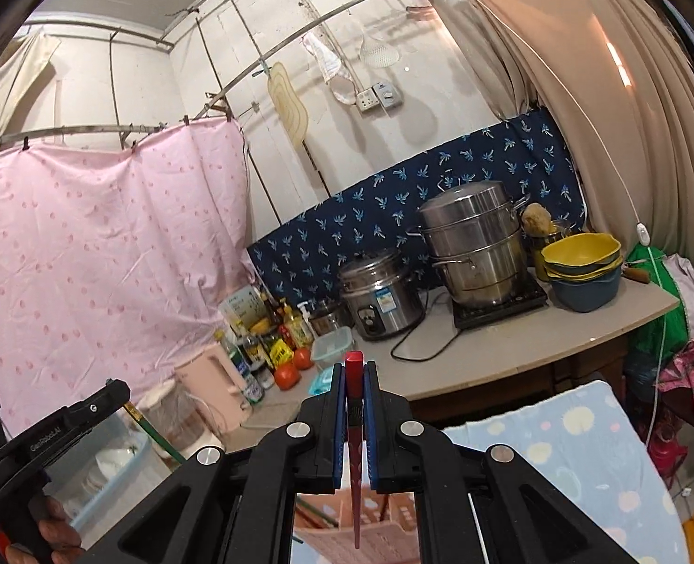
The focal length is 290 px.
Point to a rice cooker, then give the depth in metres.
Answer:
(382, 296), 0.893 metres

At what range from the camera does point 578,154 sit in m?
0.677

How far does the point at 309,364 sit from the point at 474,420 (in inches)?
22.75

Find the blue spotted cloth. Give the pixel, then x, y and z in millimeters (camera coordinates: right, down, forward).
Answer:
(564, 455), at (332, 258, 288)

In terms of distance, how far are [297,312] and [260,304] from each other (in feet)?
0.793

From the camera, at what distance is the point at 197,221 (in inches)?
41.87

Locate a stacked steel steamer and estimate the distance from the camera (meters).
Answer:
[475, 249], 0.691 meters

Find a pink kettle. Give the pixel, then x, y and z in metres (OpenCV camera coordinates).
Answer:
(213,385), at (-0.371, 0.278, 0.706)

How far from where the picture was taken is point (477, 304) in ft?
2.460

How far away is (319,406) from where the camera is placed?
0.090 m

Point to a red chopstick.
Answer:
(356,469)

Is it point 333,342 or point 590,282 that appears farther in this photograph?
point 333,342

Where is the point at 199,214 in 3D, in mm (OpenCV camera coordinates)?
(-605, -285, 1069)

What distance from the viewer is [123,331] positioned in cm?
67.9

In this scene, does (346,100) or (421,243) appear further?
(421,243)

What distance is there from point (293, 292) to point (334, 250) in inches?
12.05

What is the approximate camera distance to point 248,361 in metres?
1.024

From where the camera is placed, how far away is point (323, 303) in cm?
121.1

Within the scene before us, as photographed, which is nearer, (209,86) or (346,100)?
(346,100)

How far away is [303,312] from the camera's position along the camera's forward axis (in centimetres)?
126.1

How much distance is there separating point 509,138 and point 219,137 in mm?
1226

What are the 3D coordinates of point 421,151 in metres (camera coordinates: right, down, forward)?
(0.299, -0.539, 1.078)
